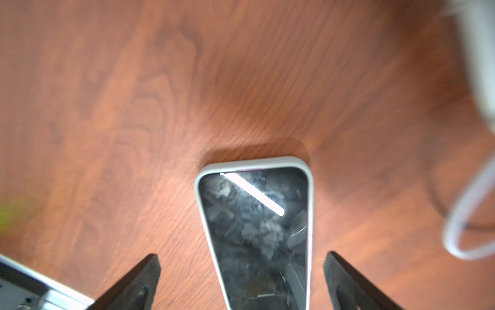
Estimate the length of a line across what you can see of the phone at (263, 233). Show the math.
Physical span ≈ 7.8 cm
Edges: (205, 233), (313, 233)
Apparent span = 313 - 205 = 108 px
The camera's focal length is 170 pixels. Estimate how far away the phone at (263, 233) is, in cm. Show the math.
Distance from the camera = focal length * physical span / apparent span = 170 * 7.8 / 108 = 12.3 cm
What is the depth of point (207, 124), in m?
0.109
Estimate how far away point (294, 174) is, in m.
0.105
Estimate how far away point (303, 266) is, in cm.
13.5
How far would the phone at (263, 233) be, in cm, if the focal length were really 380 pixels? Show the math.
Distance from the camera = focal length * physical span / apparent span = 380 * 7.8 / 108 = 27.4 cm
